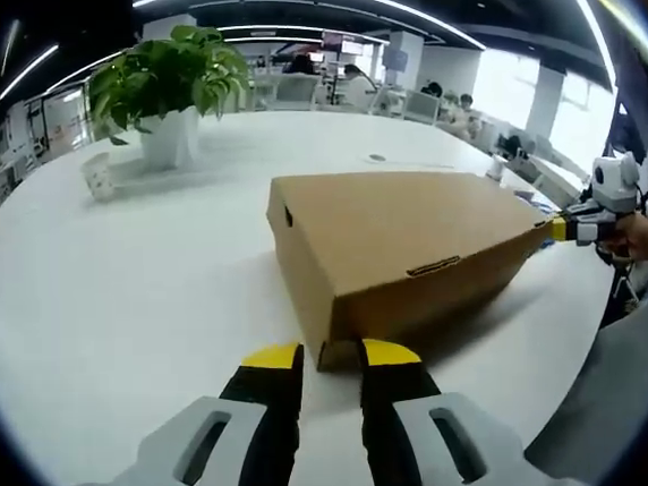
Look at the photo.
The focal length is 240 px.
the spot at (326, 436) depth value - 13.3 centimetres
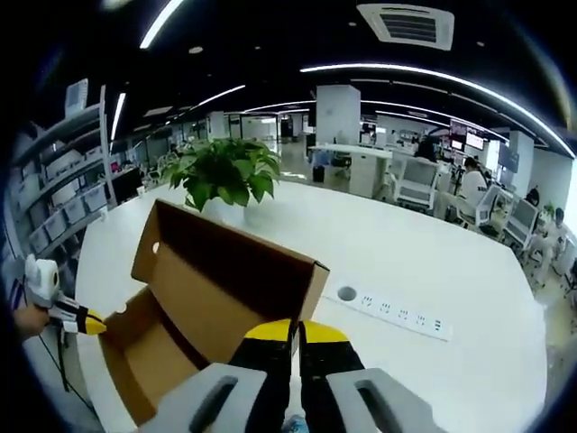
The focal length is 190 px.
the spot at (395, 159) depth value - 223.3 centimetres
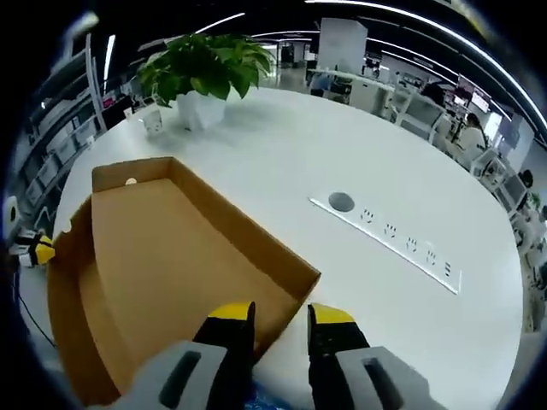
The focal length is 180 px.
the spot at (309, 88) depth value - 309.4 centimetres
